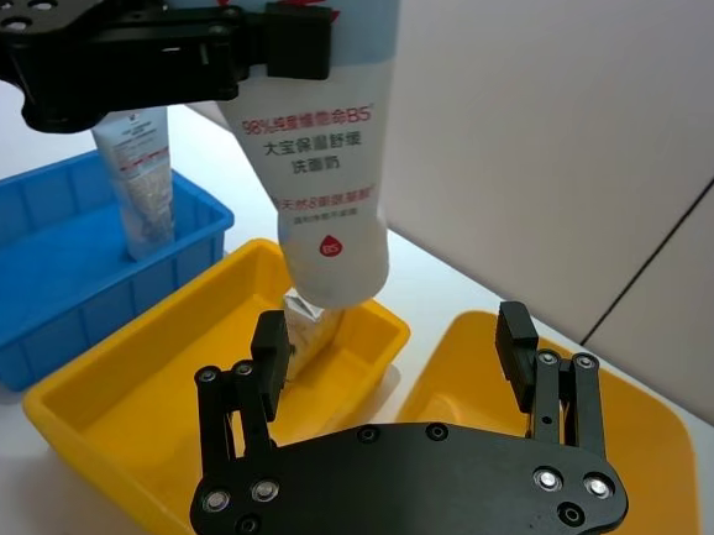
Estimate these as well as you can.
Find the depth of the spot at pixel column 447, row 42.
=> 49.3 centimeters.
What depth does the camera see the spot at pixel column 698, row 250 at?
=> 43.7 centimeters.
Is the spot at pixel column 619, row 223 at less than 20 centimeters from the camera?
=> No.
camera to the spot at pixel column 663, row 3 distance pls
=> 36.3 centimeters.
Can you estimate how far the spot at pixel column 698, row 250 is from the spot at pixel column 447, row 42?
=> 31.5 centimeters.
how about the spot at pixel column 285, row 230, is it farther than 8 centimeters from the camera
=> Yes.
